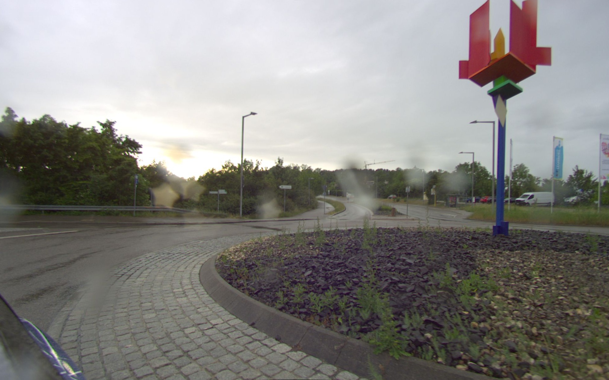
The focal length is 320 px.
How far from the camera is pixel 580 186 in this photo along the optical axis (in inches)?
2018

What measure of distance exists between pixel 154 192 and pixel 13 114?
1130 cm

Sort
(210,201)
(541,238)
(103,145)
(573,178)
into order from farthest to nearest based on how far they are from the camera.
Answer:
(573,178)
(210,201)
(103,145)
(541,238)

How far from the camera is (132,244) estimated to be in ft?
36.4

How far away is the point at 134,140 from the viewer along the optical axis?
2993 cm

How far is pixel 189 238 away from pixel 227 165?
26632 mm

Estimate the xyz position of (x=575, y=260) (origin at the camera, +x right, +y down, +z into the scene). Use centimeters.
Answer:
(499, 126, 573)

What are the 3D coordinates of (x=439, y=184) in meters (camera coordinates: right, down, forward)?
(26.85, -0.87, 60.97)

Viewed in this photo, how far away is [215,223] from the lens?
22.0 meters

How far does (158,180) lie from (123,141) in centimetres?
498

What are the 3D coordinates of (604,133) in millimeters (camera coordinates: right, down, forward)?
(27743, -4938, 28812)

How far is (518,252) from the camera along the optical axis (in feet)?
21.0

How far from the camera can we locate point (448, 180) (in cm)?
6104

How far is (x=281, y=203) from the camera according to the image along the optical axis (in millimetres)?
36701

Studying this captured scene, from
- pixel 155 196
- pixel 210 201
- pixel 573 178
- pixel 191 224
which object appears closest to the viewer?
pixel 191 224

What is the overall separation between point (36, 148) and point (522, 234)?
28.0 meters

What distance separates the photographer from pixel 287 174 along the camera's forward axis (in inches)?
1913

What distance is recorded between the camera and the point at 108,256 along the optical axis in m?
8.62

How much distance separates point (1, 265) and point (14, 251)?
2639mm

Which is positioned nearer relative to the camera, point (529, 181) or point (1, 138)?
point (1, 138)

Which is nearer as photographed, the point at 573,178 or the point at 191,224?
the point at 191,224

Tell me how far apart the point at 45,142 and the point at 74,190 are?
3672 millimetres

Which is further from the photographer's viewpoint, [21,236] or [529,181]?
[529,181]
